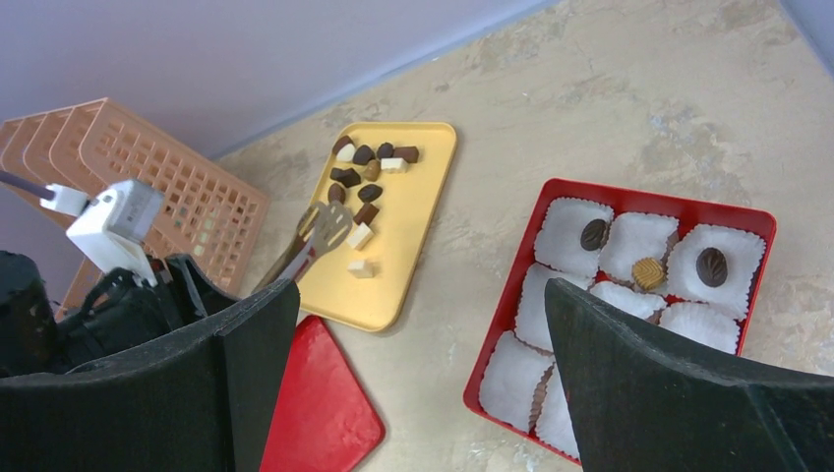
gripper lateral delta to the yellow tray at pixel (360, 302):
3.3 inches to the left
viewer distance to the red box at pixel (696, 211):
15.6 inches
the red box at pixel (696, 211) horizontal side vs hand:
right
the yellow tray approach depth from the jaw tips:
8.3 inches
